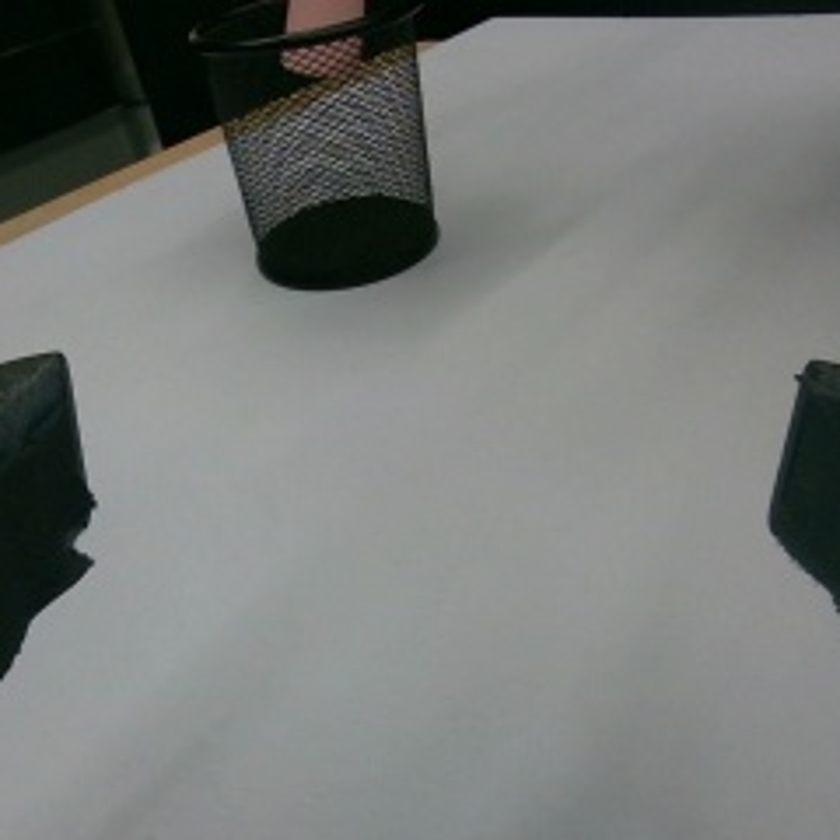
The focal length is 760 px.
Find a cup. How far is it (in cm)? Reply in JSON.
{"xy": [316, 89], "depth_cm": 27.2}
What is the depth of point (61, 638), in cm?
19.2
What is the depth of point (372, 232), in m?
0.308
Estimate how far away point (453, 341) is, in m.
0.273
